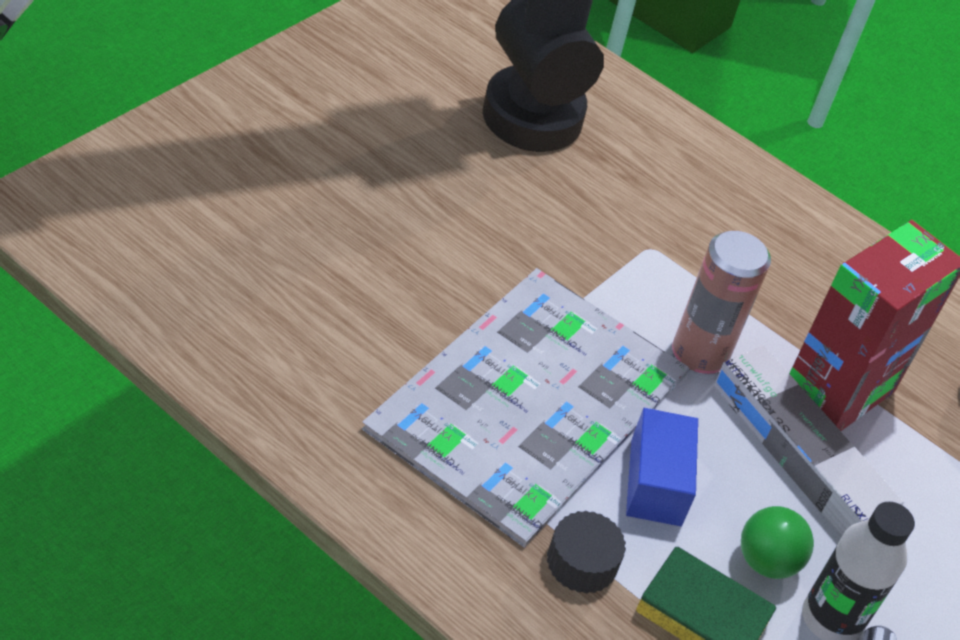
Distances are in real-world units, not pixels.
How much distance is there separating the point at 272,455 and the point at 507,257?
316 millimetres

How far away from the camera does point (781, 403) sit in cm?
125.9

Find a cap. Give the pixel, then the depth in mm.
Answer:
[586, 551], 1136 mm

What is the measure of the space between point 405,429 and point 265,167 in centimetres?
33.6

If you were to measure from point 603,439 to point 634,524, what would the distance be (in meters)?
0.08

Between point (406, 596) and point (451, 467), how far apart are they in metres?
0.12

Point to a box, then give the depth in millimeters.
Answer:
(875, 322), 1185 millimeters

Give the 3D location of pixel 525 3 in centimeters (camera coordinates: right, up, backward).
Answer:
(4.4, 30.4, -142.8)

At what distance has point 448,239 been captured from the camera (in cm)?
138.1

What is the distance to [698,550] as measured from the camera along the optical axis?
1.19 m

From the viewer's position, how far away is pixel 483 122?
4.919 feet

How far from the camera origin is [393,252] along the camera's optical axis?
1.36 m

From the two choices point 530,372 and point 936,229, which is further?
point 936,229

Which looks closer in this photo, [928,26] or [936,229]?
[936,229]

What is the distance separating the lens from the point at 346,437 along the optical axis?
3.973 feet

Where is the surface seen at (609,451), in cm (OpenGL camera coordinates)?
(10.7, -10.9, -123.0)

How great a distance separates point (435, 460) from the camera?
3.925 feet

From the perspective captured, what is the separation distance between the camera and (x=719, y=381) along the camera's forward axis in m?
1.30
